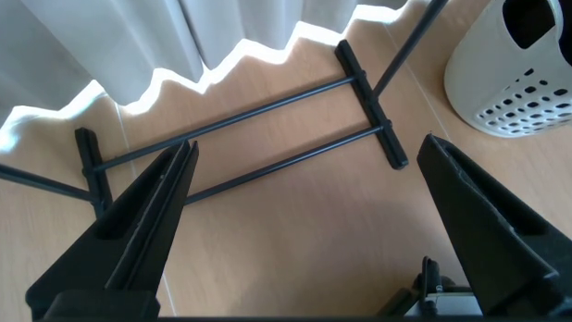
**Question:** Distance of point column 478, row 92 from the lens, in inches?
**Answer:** In this image, the depth of point column 478, row 92 is roughly 29.6 in.

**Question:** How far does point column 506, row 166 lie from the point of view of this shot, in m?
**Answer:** Measured from the camera, point column 506, row 166 is 0.838 m away.

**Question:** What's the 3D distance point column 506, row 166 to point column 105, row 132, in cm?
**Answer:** As the crow flies, point column 506, row 166 to point column 105, row 132 is 111.1 cm.

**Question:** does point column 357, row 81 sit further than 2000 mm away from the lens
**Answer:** No

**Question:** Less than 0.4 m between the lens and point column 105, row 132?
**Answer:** No

